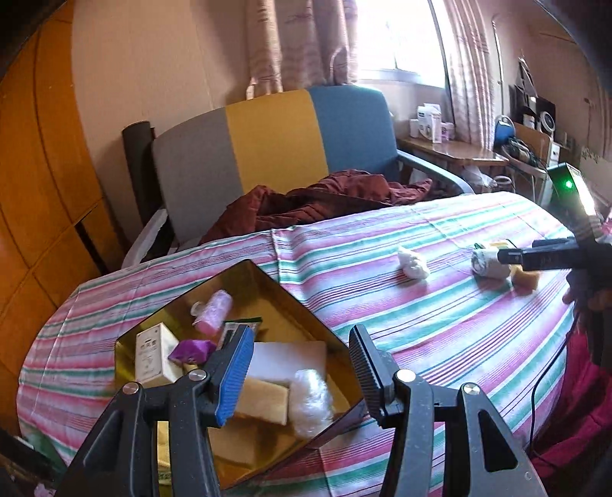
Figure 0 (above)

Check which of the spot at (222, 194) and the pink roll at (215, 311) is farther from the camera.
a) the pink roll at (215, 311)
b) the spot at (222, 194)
b
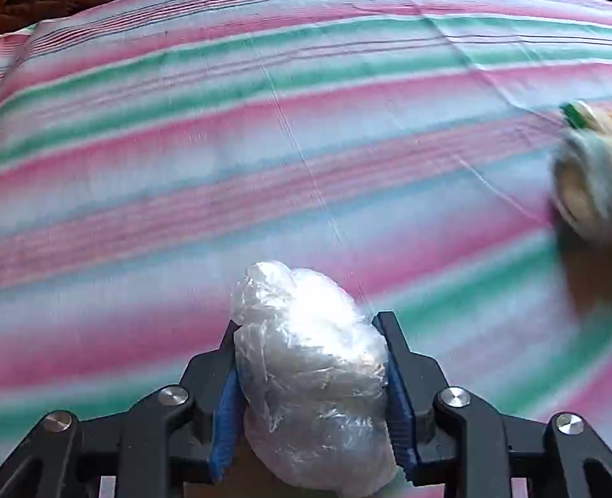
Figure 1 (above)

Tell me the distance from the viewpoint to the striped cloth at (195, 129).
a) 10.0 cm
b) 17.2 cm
b
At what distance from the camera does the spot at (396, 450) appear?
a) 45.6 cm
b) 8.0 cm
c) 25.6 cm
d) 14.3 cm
b
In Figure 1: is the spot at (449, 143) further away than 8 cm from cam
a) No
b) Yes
b
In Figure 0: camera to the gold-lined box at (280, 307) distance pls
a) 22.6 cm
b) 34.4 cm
b
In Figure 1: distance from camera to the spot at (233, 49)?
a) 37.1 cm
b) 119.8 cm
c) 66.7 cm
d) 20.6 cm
d
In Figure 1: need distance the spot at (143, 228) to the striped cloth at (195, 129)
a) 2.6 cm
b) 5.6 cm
b
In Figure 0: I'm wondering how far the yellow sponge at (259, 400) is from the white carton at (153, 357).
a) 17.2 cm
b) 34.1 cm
a
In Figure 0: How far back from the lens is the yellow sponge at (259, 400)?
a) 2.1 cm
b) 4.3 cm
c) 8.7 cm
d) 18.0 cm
d
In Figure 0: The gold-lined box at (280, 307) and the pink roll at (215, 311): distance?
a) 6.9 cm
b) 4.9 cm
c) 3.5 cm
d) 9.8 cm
d
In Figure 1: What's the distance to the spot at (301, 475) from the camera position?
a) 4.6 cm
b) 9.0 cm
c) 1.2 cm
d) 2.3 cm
b
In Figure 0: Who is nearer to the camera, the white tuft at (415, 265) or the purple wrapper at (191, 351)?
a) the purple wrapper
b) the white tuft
a
